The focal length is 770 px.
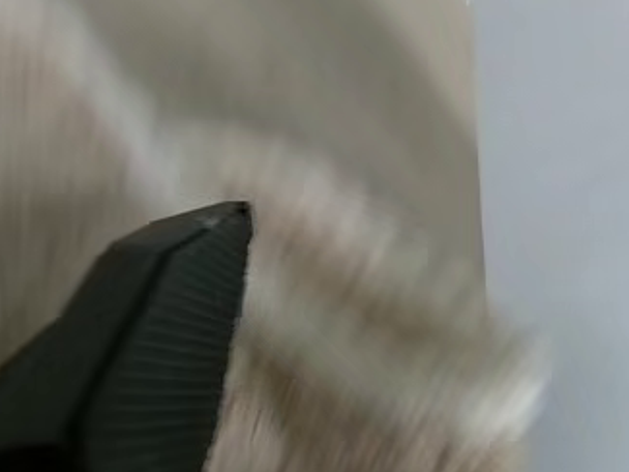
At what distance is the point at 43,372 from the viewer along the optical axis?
68mm

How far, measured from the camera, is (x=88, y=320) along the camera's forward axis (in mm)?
73

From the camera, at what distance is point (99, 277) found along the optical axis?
0.079m

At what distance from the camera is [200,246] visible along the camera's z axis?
0.087m
